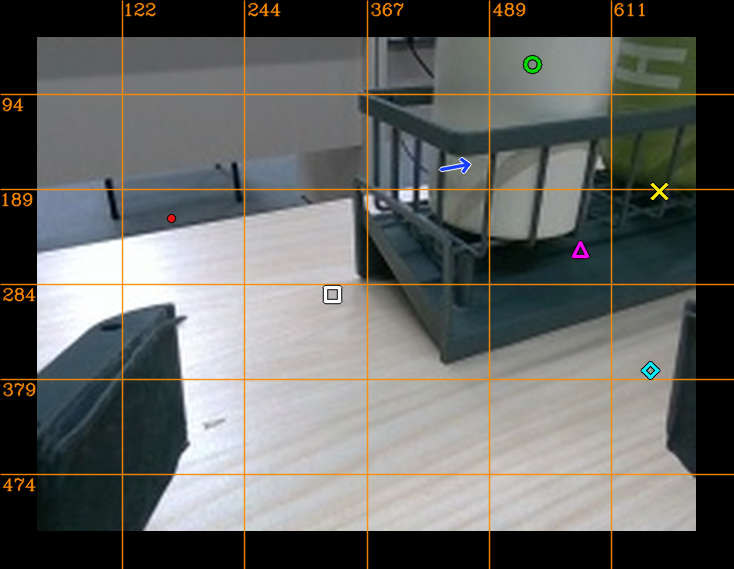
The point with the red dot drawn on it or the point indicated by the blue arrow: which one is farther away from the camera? the point with the red dot drawn on it
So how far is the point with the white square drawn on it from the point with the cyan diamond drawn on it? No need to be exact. 0.16 m
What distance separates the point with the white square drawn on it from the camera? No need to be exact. 0.35 m
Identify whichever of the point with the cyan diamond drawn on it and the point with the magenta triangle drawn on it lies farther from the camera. the point with the magenta triangle drawn on it
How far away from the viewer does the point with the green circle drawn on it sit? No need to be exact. 0.25 m
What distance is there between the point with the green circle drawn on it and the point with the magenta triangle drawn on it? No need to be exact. 0.12 m
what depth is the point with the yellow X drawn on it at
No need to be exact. 0.37 m
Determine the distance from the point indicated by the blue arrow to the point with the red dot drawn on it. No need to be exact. 2.01 m
